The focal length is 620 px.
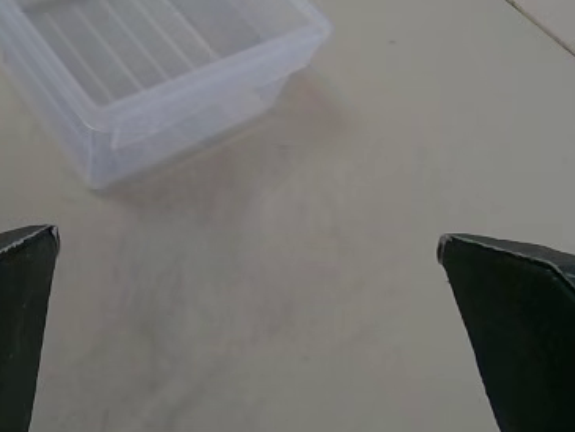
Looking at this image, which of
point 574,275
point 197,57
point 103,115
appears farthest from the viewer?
point 197,57

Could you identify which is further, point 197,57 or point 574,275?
point 197,57

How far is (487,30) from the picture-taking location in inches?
13.31

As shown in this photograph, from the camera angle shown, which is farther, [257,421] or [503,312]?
[257,421]

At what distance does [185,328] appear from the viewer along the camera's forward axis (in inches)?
7.72

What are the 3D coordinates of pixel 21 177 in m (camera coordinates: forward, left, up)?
(0.200, 0.090, 0.013)

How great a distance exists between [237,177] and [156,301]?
0.060 meters

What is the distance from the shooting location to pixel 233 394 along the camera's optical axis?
19.0cm

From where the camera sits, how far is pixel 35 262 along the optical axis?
8.6 cm

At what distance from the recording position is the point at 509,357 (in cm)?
8.9

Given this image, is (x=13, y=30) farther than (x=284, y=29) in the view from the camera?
No

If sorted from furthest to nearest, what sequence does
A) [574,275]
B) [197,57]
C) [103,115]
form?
[197,57] → [103,115] → [574,275]

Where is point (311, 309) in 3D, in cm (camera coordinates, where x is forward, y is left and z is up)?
(21.5, -0.7, -3.1)

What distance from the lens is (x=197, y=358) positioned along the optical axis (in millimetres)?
192

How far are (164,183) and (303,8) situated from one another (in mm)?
103

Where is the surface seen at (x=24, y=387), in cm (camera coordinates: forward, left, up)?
(8.1, 3.6, -2.3)

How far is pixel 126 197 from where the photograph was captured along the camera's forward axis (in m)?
0.211

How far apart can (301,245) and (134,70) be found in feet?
0.312

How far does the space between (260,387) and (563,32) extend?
276mm

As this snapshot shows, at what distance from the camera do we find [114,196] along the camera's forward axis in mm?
210

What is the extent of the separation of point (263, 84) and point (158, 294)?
9.1 centimetres

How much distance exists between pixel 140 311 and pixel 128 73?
99 mm

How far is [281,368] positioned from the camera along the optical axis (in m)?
0.199
